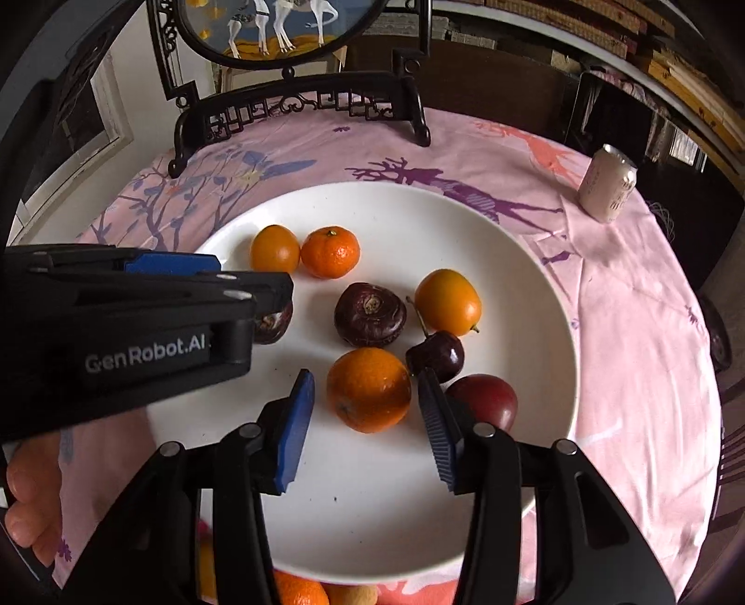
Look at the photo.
A list sorted from nearest to farthest from the camera puts the big orange near 368,385 before the drink can near 601,196. Is that order wrong or correct? correct
Would sliding the big orange near 368,385 a little leftward in the image bring it nearer to the drink can near 601,196? no
From the camera's viewpoint, on which side of the big orange near 368,385 is the drink can near 601,196 not located: right or left? left
A curtain is raised over the photo from its bottom edge. Which of the big orange near 368,385 or the drink can near 601,196 gets covered first? the big orange
Which statement about distance from the camera is false: the drink can near 601,196 is nearer or the big orange near 368,385 is nearer? the drink can is nearer
